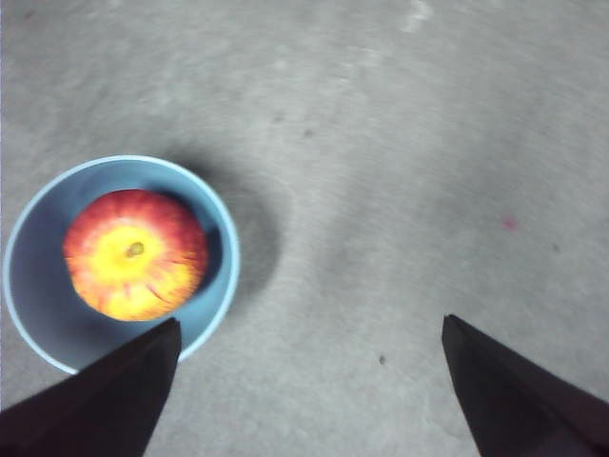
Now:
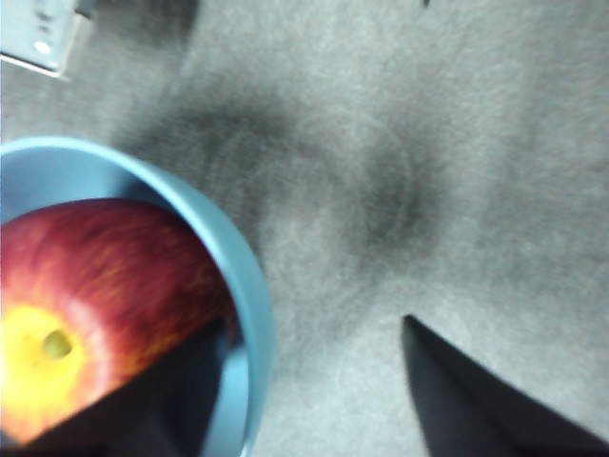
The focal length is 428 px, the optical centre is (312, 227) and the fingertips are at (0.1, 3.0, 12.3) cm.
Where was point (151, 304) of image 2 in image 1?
[188, 233]
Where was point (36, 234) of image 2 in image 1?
[136, 196]
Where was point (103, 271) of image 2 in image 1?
[168, 215]
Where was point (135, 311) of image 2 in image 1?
[182, 234]
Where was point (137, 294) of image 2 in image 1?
[183, 227]
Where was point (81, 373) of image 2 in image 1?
[154, 259]
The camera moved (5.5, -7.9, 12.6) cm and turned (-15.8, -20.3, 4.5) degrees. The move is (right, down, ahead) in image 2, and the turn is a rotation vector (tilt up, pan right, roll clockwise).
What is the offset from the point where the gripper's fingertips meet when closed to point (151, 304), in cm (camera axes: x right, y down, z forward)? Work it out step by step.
Same point in image 1: (188, 233)
Lens distortion: small
With the camera's turn undone = (188, 233) rotated by (15.8, 20.3, -4.5) degrees = (338, 117)
Shift in x = 338 - 151 = 187 px
Pixels from centre = 338 - 312 = 26 px
Depth = (focal length * move right - pixels from centre * move ahead) / shift = (428 * 5.5 - 26 * 12.6) / 187 = (2354 - 327.6) / 187 = 2026.4 / 187 = 10.8 cm
Right of the camera = (x - centre x) * depth / focal length = (151 - 312) * 10.8 / 428 = -4.1 cm
Down from the camera = (y - centre y) * depth / focal length = (304 - 227) * 10.8 / 428 = 1.9 cm
Offset = (right, down, depth) - fingertips = (-4.1, 1.9, 10.8) - (0.1, 3.0, 12.3) = (-4.2, -1.1, -1.5) cm
Is that point where the fingertips would close? maybe
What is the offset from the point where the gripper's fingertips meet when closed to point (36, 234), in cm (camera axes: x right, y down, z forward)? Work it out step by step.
Same point in image 1: (136, 196)
Lens distortion: small
With the camera's turn undone = (136, 196) rotated by (15.8, 20.3, -4.5) degrees = (286, 86)
Shift in x = 286 - 36 = 250 px
Pixels from centre = 286 - 312 = -26 px
Depth = (focal length * move right - pixels from centre * move ahead) / shift = (428 * 5.5 - (-26) * 12.6) / 250 = (2354 - (-327.6)) / 250 = 2681.6 / 250 = 10.7 cm
Right of the camera = (x - centre x) * depth / focal length = (36 - 312) * 10.7 / 428 = -6.9 cm
Down from the camera = (y - centre y) * depth / focal length = (234 - 227) * 10.7 / 428 = 0.2 cm
Offset = (right, down, depth) - fingertips = (-6.9, 0.2, 10.7) - (0.1, 3.0, 12.3) = (-7.0, -2.8, -1.6) cm
Is that point where the fingertips would close? no
